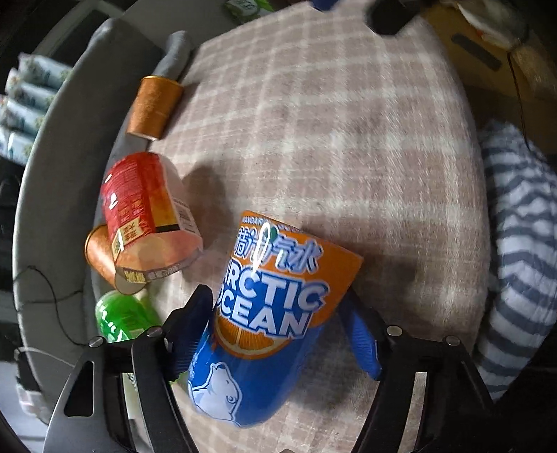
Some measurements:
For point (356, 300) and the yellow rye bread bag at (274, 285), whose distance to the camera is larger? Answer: No yellow rye bread bag in this image.
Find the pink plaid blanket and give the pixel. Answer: (349, 155)
